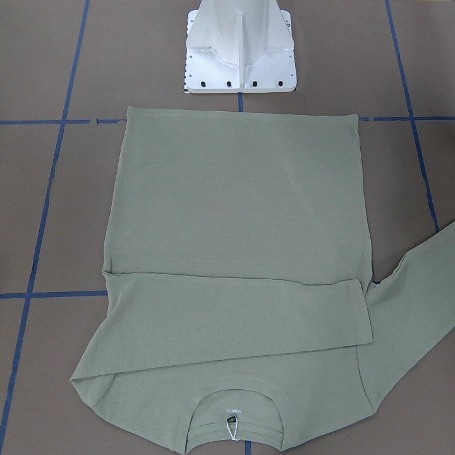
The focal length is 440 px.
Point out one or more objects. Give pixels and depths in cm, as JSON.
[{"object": "green long-sleeve shirt", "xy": [246, 313], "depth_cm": 80.8}]
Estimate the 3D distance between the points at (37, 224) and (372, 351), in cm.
69.6
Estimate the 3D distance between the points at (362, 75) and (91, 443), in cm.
95.9
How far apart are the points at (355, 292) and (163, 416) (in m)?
0.403
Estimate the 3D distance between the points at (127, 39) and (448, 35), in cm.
82.2
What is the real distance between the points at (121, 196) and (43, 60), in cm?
44.4
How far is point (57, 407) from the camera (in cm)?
73.1
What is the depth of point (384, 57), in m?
1.109
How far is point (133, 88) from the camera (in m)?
1.019
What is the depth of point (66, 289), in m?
0.818
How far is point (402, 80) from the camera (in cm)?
106.9
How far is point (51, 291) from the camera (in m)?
0.815
